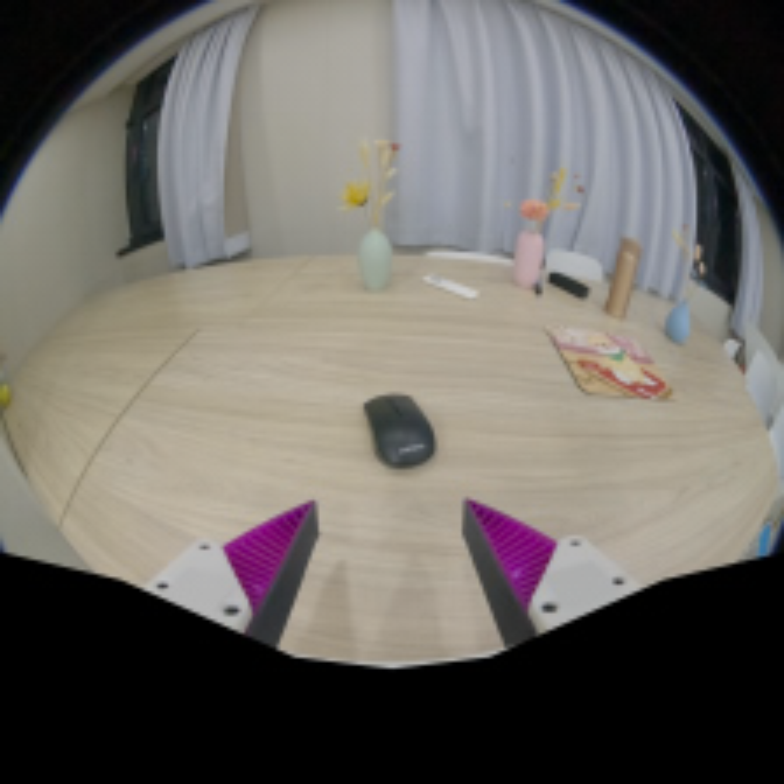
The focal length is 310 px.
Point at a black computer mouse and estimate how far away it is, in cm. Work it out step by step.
Position in the image: (400, 432)
Endpoints: (375, 436), (426, 424)
Span in the image = √((426 − 375)² + (436 − 424)²) = 52 px
Real span ≈ 5.1 cm
Distance = focal length × real span ÷ span in the image = 310 × 5.1 ÷ 52 = 30.4 cm
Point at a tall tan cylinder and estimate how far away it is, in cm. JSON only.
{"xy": [631, 250], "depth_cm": 48.7}
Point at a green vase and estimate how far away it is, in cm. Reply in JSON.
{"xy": [372, 250], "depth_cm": 56.4}
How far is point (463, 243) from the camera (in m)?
1.173
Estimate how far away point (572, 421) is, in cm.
34.2
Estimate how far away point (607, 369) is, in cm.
42.9
